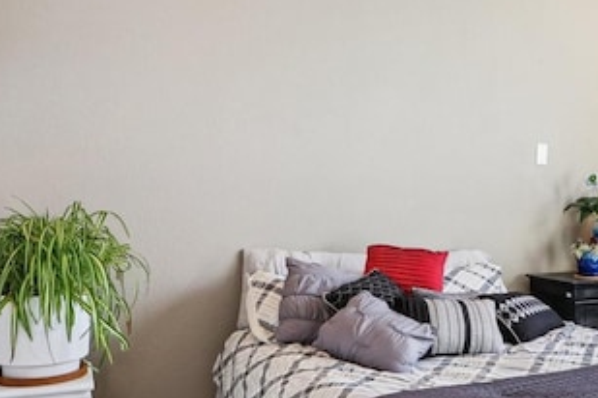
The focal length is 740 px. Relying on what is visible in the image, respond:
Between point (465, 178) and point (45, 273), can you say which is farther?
point (465, 178)

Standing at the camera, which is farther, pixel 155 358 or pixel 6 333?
pixel 155 358

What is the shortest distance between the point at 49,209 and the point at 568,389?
6.78ft

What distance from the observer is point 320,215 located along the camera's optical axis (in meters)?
3.38

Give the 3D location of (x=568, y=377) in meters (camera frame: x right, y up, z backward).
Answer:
(0.80, -0.54, -2.11)

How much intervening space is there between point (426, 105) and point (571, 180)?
0.99 meters

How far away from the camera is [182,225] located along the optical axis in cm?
319

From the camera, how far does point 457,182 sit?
3.62 meters

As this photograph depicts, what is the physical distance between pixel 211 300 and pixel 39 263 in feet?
2.82

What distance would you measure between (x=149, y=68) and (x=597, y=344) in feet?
6.82

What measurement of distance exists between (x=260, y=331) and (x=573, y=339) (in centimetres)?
122

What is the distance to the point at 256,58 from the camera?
3279mm

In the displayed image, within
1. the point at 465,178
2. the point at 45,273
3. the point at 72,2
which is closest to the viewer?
the point at 45,273

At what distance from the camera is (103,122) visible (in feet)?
10.2

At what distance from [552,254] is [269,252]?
1603mm

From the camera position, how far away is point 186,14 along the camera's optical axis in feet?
10.5

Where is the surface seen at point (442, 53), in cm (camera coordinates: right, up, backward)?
(71, 72, -358)

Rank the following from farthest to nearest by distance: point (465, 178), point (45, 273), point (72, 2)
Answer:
point (465, 178), point (72, 2), point (45, 273)

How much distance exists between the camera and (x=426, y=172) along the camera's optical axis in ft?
11.7

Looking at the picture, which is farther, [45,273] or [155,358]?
[155,358]

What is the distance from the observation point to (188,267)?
3197mm

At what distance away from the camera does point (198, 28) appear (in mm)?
3204

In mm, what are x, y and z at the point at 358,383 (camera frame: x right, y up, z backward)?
(180, -548, -2181)
